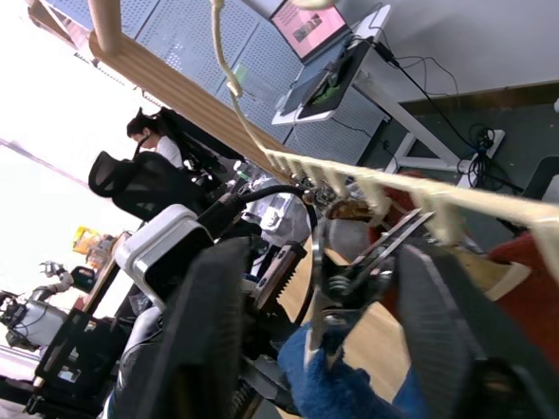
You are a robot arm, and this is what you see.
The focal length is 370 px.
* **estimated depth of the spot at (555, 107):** 114.0 centimetres
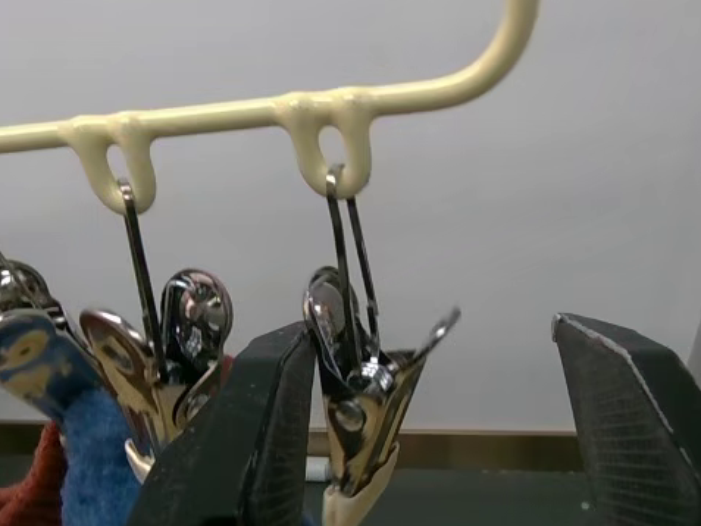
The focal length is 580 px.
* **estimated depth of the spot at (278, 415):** 7.6 centimetres
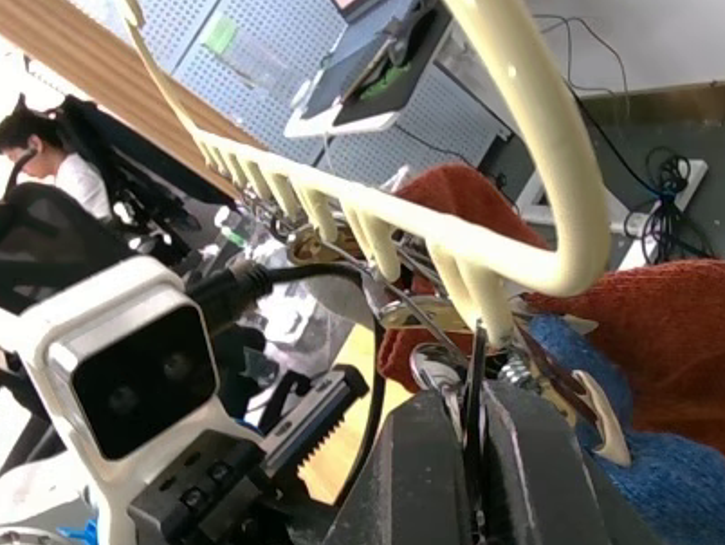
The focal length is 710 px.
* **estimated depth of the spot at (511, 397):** 8.4 centimetres
